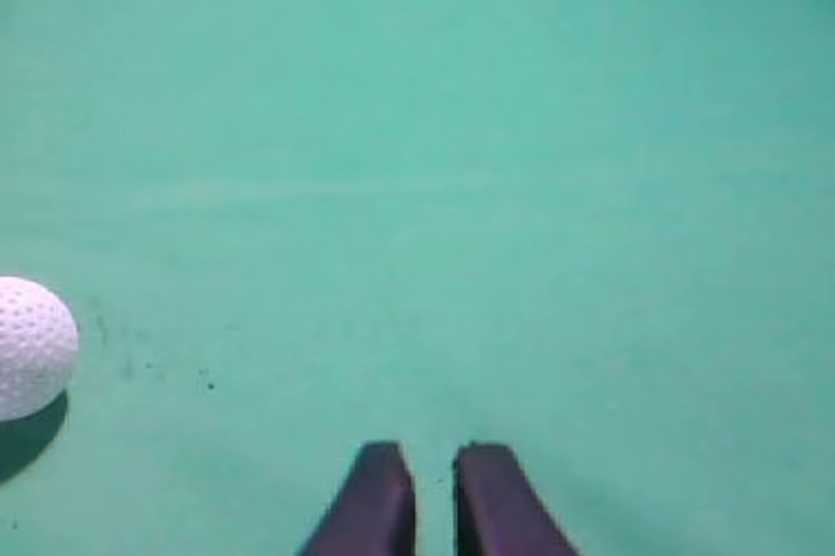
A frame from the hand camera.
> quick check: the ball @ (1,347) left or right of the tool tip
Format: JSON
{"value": "left"}
